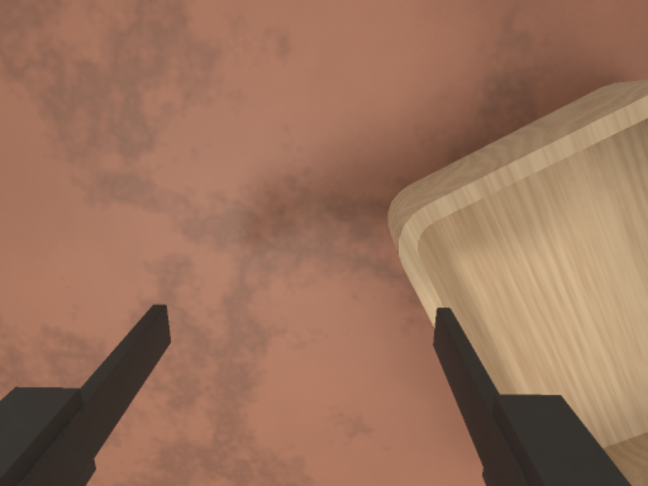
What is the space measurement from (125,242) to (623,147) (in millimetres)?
238

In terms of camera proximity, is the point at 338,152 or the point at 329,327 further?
the point at 329,327

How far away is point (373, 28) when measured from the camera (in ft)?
0.607

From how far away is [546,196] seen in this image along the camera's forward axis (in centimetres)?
20.0

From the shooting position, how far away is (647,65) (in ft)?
0.605

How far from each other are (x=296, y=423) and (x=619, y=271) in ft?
0.609

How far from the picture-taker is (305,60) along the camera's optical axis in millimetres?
190

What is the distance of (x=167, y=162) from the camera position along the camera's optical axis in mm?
206

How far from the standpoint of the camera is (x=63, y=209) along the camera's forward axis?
0.215 m

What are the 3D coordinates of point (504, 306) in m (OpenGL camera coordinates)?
(0.090, -0.032, -0.217)

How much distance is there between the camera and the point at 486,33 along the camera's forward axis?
18.4cm

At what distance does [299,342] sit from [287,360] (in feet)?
0.042

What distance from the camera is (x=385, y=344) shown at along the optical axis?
23.0cm

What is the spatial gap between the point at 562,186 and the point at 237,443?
0.222m

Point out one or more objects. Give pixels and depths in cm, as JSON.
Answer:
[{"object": "tray", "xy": [548, 261], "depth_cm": 20.9}]

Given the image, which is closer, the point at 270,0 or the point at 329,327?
the point at 270,0

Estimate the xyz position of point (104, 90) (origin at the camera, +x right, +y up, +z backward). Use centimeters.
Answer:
(-10.0, 7.0, -19.8)
